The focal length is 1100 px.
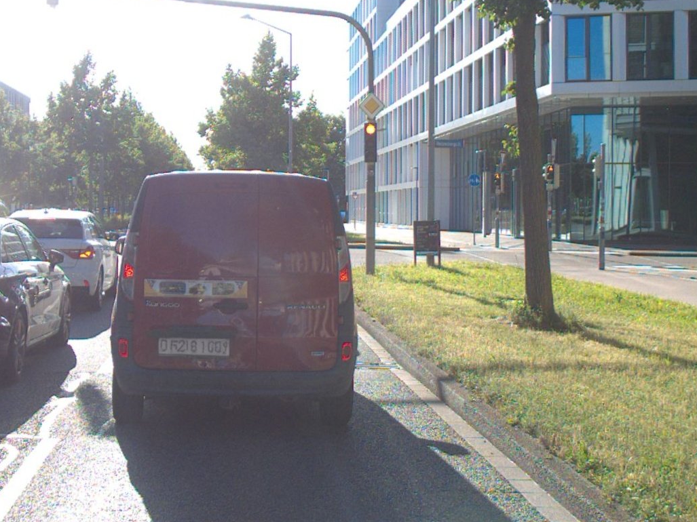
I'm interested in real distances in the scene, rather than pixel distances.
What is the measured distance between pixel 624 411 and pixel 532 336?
4.73 meters

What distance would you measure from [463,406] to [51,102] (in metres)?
63.4

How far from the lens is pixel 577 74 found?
165 feet

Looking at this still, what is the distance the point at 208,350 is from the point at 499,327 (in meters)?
6.37

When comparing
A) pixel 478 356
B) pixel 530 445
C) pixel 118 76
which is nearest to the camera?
pixel 530 445

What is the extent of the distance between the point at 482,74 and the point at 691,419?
5664 cm

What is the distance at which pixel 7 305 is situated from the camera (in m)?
8.99

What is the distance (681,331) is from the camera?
14.0 metres

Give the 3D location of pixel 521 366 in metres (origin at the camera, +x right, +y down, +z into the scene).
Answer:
(1.53, 0.89, 9.99)

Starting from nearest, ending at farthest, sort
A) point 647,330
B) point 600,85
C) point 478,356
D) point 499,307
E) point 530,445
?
point 530,445
point 478,356
point 647,330
point 499,307
point 600,85

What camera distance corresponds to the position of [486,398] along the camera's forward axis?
28.4ft

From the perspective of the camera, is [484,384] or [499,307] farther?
[499,307]

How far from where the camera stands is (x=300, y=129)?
6636 centimetres

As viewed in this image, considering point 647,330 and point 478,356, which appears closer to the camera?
point 478,356

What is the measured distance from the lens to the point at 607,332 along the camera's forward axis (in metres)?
13.0

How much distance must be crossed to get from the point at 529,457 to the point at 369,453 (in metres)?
1.01

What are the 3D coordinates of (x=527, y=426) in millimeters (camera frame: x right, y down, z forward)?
(1192, 1058, 7535)

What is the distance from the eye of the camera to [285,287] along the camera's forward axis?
295 inches

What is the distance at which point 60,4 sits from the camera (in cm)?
2258

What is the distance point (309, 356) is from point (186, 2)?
1691 cm

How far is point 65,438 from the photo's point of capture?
7.29m

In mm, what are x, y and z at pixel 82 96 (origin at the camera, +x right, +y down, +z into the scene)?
(-16378, -9652, 66189)
